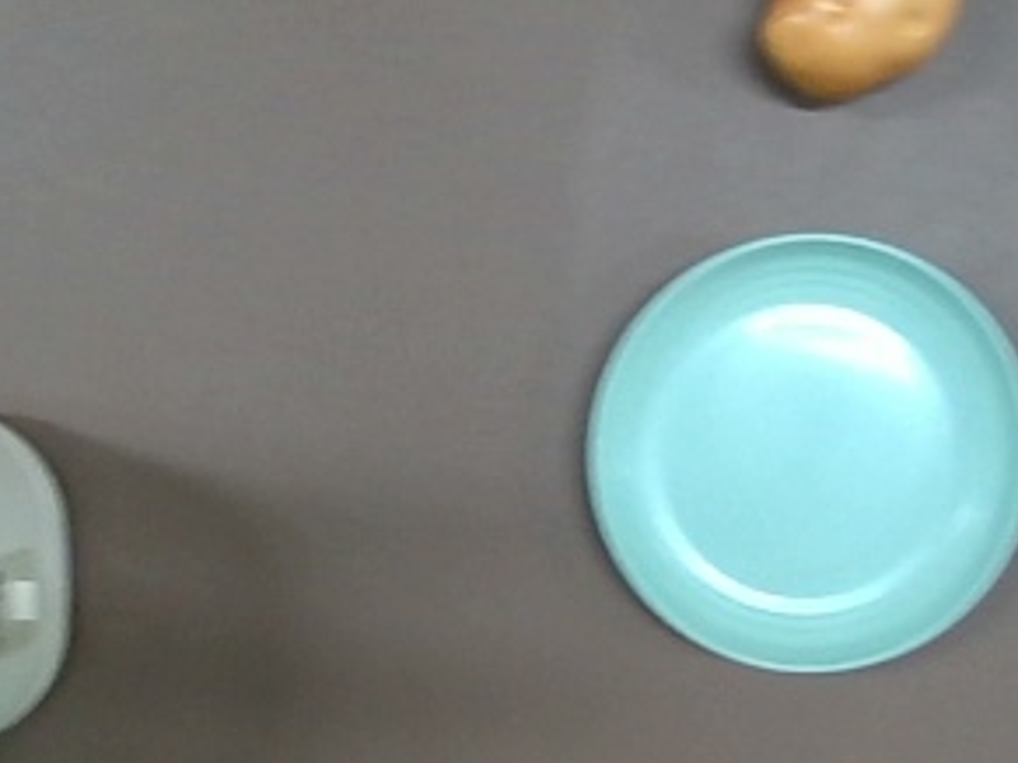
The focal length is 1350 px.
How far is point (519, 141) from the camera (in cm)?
61.5
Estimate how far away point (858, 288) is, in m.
0.608
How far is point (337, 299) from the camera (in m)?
0.627
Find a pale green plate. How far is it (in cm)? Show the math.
Location: (813, 460)
Edge pixels: (813, 236), (813, 670)
Apparent size = 670 − 236 = 434 px
True size ≈ 19.8 cm
Depth = focal length × true size / apparent size = 1350 × 19.8 / 434 = 61.6 cm
